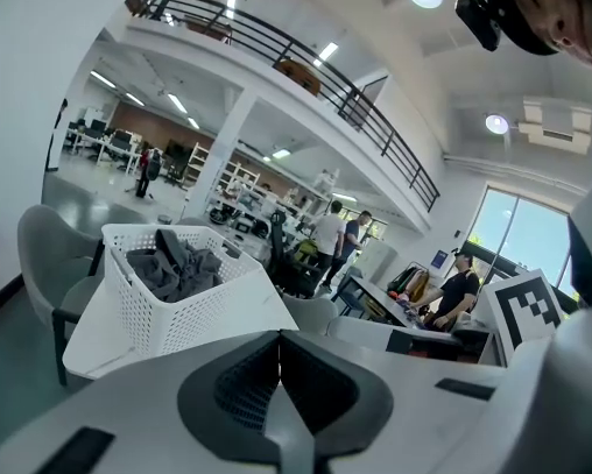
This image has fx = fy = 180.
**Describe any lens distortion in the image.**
Strong wide-angle, fisheye-like curvature.

**Report the depth value at the basket at (159, 304). In metres, please. Digits only.**
0.19

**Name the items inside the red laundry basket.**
The basket is white; it holds dark grey fabric.

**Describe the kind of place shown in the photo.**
It is a large indoor workspace with desks, equipment, tall windows and a railed upper level.

